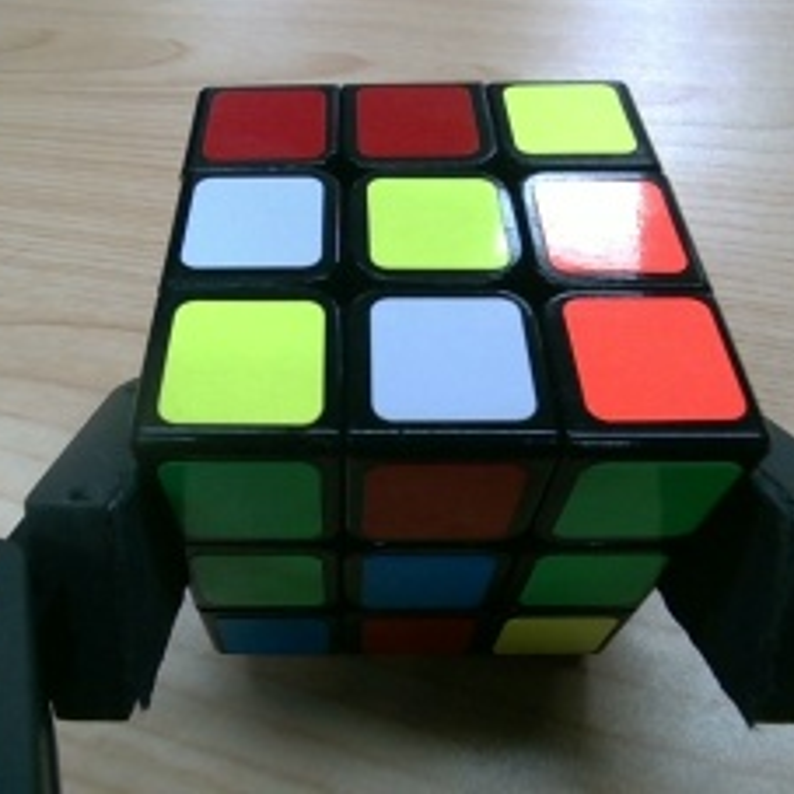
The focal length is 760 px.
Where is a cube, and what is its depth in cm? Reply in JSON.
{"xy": [435, 239], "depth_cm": 7.1}
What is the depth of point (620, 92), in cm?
8.3
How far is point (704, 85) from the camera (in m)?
0.183
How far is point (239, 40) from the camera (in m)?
0.207
